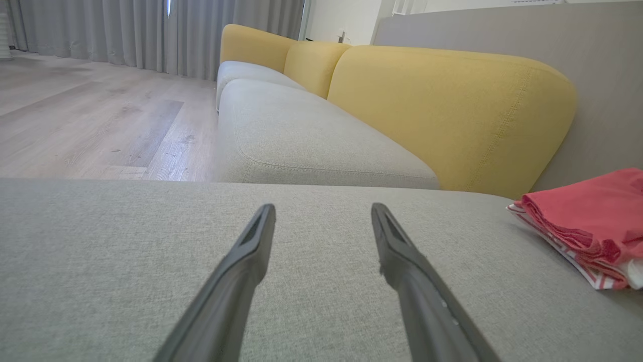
additional distance the spot at <322, 154> beyond the garment near <593, 220>: 0.257 m
additional distance the spot at <121, 47> beyond the spot at <453, 100>: 1.925 m
additional distance the spot at <358, 28> beyond the spot at <213, 243>: 1.614 m
